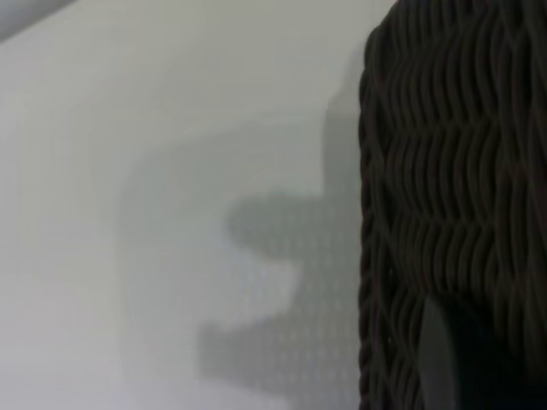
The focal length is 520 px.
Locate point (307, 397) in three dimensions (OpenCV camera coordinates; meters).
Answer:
(0.013, 0.085, 0.239)

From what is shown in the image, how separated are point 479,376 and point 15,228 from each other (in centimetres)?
23.9

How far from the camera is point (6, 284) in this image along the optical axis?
257mm

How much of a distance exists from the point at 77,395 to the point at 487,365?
0.207 meters

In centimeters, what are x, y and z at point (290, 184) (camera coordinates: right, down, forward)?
(0.5, -1.3, 25.8)

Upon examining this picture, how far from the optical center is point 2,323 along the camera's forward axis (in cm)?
25.4

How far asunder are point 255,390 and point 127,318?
0.069 meters

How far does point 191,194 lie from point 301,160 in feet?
0.186

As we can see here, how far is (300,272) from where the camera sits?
0.821 feet

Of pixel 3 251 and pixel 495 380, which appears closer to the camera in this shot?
pixel 495 380

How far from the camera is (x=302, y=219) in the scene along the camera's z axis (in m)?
0.255

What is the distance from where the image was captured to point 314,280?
0.249 meters

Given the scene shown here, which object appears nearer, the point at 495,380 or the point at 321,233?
the point at 495,380

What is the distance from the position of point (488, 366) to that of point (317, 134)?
0.179 metres

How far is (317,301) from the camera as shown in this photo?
24.8cm

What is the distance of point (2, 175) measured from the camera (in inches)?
10.55

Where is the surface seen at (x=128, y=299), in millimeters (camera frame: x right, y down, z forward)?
(-72, 42, 251)

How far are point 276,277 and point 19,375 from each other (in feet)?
0.424

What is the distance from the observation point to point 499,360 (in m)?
0.097

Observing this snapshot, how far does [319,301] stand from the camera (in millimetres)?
247
